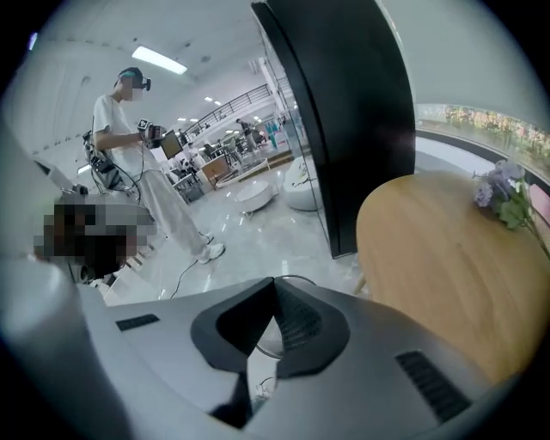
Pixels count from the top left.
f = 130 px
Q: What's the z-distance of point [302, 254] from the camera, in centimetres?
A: 74.0 cm
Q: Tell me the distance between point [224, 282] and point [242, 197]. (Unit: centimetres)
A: 87.1 cm
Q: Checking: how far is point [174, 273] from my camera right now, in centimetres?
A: 106.1 cm
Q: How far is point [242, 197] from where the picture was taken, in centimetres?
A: 136.5 cm
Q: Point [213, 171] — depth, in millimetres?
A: 3284 mm
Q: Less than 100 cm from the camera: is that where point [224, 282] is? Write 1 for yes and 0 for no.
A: 1
